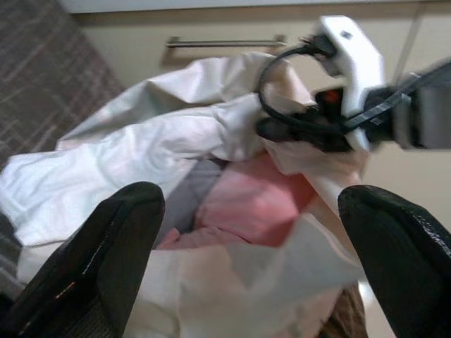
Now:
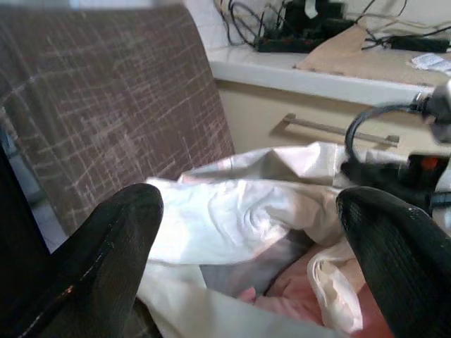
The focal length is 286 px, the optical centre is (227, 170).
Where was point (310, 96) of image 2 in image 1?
[186, 10]
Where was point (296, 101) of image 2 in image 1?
[173, 19]
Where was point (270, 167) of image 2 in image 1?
[159, 100]
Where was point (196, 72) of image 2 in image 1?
[38, 9]
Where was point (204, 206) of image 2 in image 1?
[93, 166]
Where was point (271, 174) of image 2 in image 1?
[165, 107]
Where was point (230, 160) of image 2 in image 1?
[108, 107]
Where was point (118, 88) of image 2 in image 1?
out of view
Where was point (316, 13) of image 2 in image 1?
out of view
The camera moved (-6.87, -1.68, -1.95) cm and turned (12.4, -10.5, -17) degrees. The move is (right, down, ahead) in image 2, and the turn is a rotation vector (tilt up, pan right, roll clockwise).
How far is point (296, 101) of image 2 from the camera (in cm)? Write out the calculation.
Same point in image 1: (173, 19)
Lens distortion: small
With the camera's turn undone = (173, 19) rotated by (-12.4, 10.5, 17) degrees = (261, 90)
Parallax in x = 261 - 296 = -35 px
Pixels from centre = 261 - 227 = 34 px
Depth = (focal length * move right - pixels from centre * move ahead) / parallax = (286 * (-6.87) - 34 * (-1.95)) / (-35) = (-1964.82 - (-66.3)) / (-35) = -1898.52 / (-35) = 54.2 cm
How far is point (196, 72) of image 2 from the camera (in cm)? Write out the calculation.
Same point in image 1: (38, 9)
Lens distortion: small
With the camera's turn undone = (38, 9) rotated by (-12.4, 10.5, 17) degrees = (155, 59)
Parallax in x = 155 - 196 = -41 px
Pixels from centre = 155 - 227 = -72 px
Depth = (focal length * move right - pixels from centre * move ahead) / parallax = (286 * (-6.87) - (-72) * (-1.95)) / (-41) = (-1964.82 - 140.4) / (-41) = -2105.22 / (-41) = 51.3 cm
